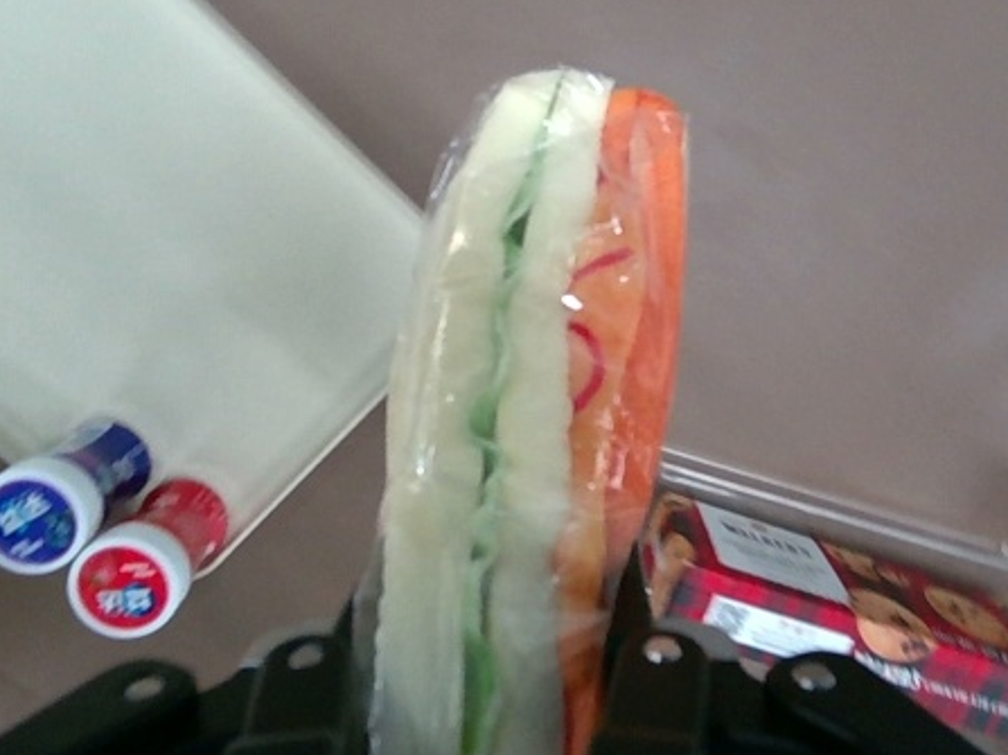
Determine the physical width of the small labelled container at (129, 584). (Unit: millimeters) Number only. 49
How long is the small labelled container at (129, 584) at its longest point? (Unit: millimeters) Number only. 94
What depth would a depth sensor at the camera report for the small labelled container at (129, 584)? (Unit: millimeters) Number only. 430
